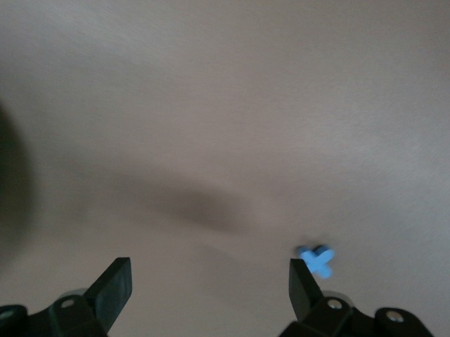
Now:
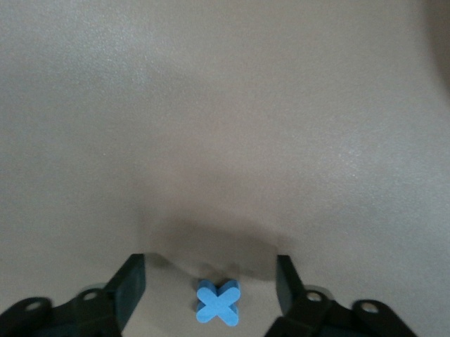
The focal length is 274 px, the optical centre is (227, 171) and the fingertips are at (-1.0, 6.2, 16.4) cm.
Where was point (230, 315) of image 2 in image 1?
[325, 270]
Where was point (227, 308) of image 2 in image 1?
[323, 265]
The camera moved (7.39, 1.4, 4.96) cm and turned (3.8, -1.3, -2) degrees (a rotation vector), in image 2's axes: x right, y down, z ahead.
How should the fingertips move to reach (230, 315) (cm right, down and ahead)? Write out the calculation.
Same point in image 1: (325, 270)
Lens distortion: small
Without the rotation = (325, 270) rotated by (-3.8, 1.3, 2) degrees = (331, 296)
Disparity in x = 331 − 230 = 101 px
Pixels from centre = 331 − 227 = 104 px
Depth = (focal length × move right − pixels from centre × move ahead) ÷ disparity = (274 × 7.39 − 104 × 4.96) ÷ 101 = (2024.86 − 515.84) ÷ 101 = 1509.02 ÷ 101 = 14.9 cm
Right of the camera = (x − centre x) × depth ÷ focal length = (230 − 227) × 14.9 ÷ 274 = 0.2 cm
Down from the camera = (y − centre y) × depth ÷ focal length = (315 − 171) × 14.9 ÷ 274 = 7.8 cm
From the fingertips = (right, down, depth) − fingertips = (0.2, 7.8, 14.9) − (-1.0, 6.2, 16.4) = (1.2, 1.6, -1.5) cm
Between the fingers? maybe
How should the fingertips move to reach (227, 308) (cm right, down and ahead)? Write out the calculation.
Same point in image 1: (323, 265)
Lens distortion: small
Without the rotation = (323, 265) rotated by (-3.8, 1.3, 2) degrees = (329, 290)
Disparity in x = 329 − 227 = 102 px
Pixels from centre = 329 − 227 = 102 px
Depth = (focal length × move right − pixels from centre × move ahead) ÷ disparity = (274 × 7.39 − 102 × 4.96) ÷ 102 = (2024.86 − 505.92) ÷ 102 = 1518.94 ÷ 102 = 14.9 cm
Right of the camera = (x − centre x) × depth ÷ focal length = (227 − 227) × 14.9 ÷ 274 = 0.0 cm
Down from the camera = (y − centre y) × depth ÷ focal length = (308 − 171) × 14.9 ÷ 274 = 7.5 cm
From the fingertips = (right, down, depth) − fingertips = (0.0, 7.5, 14.9) − (-1.0, 6.2, 16.4) = (1.0, 1.3, -1.5) cm
Between the fingers? maybe
